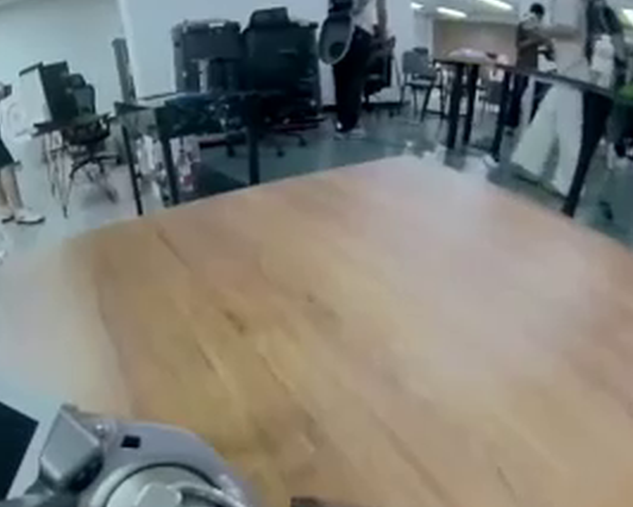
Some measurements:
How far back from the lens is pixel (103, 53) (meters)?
3.341
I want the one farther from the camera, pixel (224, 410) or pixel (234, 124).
pixel (234, 124)
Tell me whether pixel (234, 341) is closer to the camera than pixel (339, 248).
Yep
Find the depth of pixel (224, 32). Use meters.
2.542
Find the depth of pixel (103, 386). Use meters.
0.264
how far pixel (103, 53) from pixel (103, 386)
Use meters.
4.392
